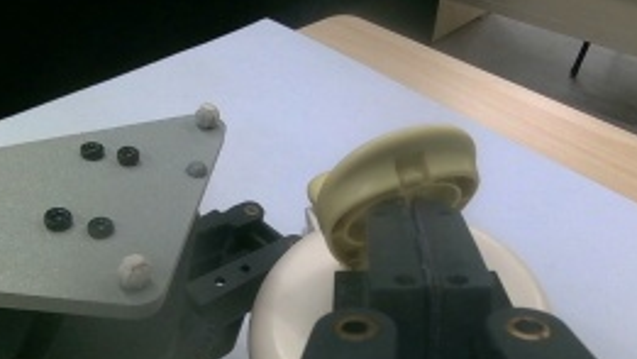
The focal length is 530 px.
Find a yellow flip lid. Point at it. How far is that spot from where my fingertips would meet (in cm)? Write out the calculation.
Where the fingertips would meet: pixel (402, 240), depth: about 11.2 cm
Yellow flip lid: pixel (399, 189), depth: about 10.1 cm
Ahead = object depth - fingertip depth = 10.1 - 11.2 = -1.1 cm
Right of the fingertips: about -0.1 cm
Down from the fingertips: about -1.0 cm
Total distance = sqrt(ahead^2 + right^2 + down^2) = sqrt((-1.1)^2 + (-0.1)^2 + (-1.0)^2) = 1.5 cm
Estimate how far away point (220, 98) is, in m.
0.423
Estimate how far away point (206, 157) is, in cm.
11.9
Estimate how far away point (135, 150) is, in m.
0.111
